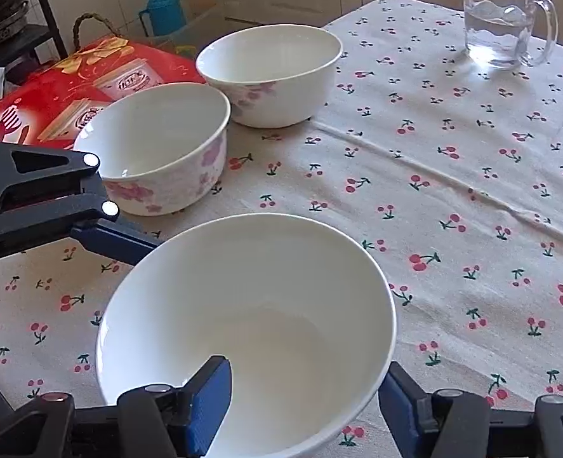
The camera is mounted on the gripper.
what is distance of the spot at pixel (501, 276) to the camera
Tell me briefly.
24.1cm or so.
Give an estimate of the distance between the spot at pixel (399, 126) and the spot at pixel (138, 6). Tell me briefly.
~164.9cm
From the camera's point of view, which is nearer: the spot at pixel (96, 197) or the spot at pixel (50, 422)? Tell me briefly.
The spot at pixel (50, 422) is in front.
